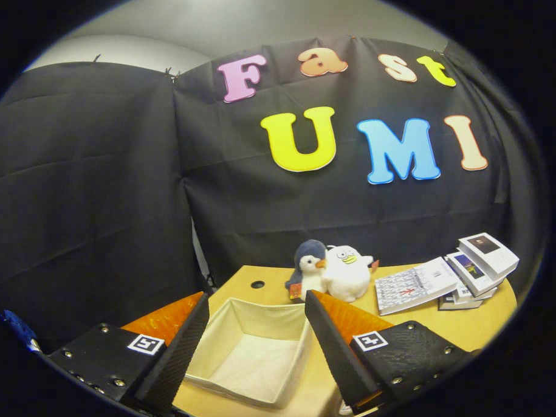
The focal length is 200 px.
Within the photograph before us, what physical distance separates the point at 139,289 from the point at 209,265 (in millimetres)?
489

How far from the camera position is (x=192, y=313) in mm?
100

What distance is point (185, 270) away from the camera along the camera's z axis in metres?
0.892

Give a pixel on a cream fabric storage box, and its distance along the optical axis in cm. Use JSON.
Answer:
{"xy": [251, 354], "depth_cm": 34.8}

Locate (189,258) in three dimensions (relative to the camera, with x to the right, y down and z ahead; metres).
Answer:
(-0.463, 0.299, 0.945)

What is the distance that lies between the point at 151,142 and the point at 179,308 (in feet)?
3.083

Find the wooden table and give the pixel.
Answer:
[470,327]

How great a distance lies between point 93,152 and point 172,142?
448mm

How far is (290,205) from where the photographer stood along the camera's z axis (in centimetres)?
88.9

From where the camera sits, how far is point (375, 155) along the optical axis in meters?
0.737

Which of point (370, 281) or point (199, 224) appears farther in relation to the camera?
point (199, 224)

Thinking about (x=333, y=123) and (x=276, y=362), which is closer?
(x=276, y=362)

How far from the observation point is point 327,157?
0.808 metres

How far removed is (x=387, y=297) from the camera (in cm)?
44.7

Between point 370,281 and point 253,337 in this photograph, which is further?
point 370,281

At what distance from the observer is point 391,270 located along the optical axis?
2.008ft

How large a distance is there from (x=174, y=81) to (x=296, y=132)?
0.857 meters

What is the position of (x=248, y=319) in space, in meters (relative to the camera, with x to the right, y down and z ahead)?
(-0.058, 0.282, 0.375)

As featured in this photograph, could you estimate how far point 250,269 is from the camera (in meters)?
0.839

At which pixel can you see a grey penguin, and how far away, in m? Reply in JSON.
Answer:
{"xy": [307, 268], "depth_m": 0.520}

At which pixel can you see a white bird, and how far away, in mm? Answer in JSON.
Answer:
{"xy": [347, 273], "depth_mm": 512}
